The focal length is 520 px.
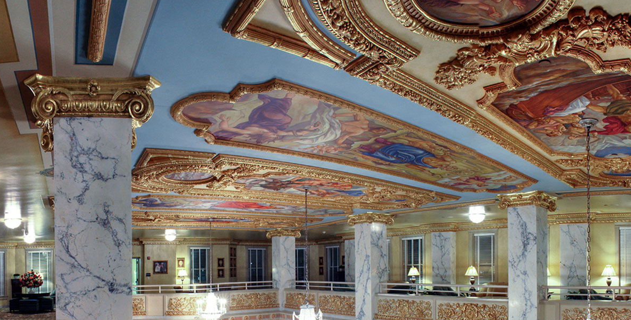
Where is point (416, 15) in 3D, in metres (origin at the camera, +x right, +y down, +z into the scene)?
(0.65, -0.92, 3.33)

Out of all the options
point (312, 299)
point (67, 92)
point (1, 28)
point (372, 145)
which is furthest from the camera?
point (312, 299)

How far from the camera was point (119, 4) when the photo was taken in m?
3.10

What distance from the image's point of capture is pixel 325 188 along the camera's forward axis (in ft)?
35.3

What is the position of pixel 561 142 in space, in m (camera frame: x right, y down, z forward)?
(3.18, -0.23, 6.62)

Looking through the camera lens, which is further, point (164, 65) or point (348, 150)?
point (348, 150)

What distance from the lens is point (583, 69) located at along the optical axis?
4.24m

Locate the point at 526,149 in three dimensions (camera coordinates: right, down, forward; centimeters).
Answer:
(285, -14, 695)

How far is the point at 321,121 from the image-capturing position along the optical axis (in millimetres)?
5896

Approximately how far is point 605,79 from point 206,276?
2239 cm

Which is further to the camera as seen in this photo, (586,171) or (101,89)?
(586,171)

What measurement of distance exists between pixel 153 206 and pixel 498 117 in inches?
396

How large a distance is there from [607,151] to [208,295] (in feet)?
39.6

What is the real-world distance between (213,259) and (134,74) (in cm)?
2139

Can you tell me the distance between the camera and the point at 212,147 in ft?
23.5

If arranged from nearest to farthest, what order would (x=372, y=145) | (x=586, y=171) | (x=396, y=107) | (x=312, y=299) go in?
(x=396, y=107), (x=372, y=145), (x=586, y=171), (x=312, y=299)

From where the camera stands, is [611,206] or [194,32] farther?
[611,206]

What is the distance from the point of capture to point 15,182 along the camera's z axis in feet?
30.3

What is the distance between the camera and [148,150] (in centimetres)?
712

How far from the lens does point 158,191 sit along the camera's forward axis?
10.7 m

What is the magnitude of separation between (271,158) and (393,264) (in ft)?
49.4

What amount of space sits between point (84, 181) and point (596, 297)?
1256 centimetres

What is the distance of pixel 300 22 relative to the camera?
3331 mm
